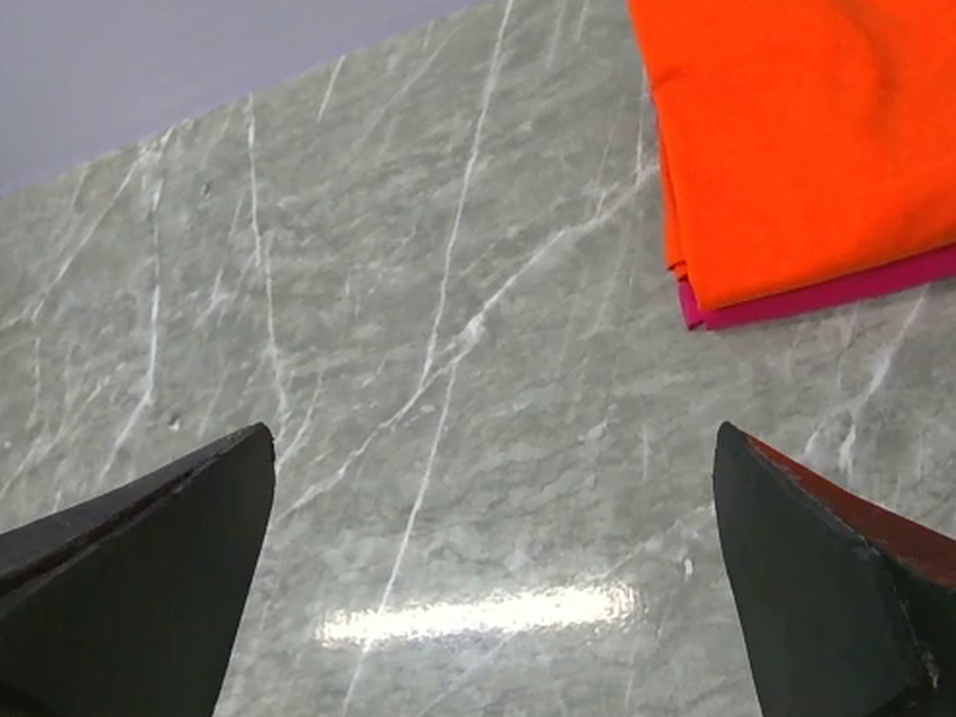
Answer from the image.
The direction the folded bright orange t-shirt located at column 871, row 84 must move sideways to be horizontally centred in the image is left.
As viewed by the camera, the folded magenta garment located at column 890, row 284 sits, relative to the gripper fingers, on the right.
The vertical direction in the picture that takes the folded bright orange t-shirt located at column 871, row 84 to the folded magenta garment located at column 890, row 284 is down.
